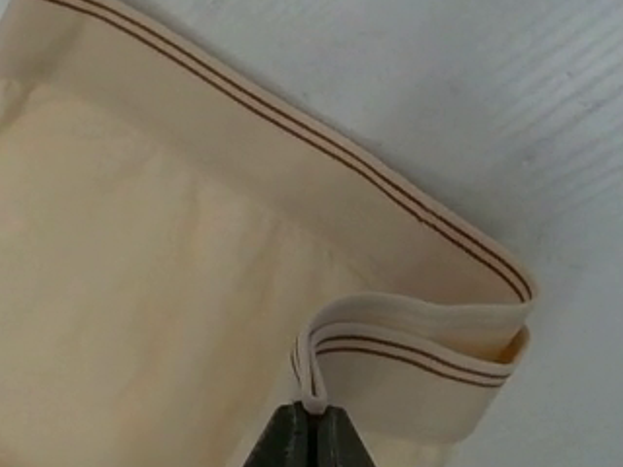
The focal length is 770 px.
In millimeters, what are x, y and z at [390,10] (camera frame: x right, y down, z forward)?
(23, -66, 227)

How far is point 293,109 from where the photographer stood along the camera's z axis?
0.240 metres

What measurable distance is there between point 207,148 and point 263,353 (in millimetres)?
75

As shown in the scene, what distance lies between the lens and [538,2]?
0.220 m

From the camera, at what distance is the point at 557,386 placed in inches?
11.05

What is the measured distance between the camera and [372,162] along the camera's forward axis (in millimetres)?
243

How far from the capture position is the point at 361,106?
0.242 m

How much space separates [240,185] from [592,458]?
174mm

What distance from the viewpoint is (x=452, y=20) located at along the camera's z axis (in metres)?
0.226

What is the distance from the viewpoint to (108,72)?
0.238 meters

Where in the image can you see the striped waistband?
(411,353)

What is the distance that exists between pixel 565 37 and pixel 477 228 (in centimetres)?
6.7

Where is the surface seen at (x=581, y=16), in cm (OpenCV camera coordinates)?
(7.8, -6.2, 22.0)

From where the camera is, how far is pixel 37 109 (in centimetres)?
24.7

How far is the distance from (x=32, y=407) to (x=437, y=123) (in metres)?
0.187
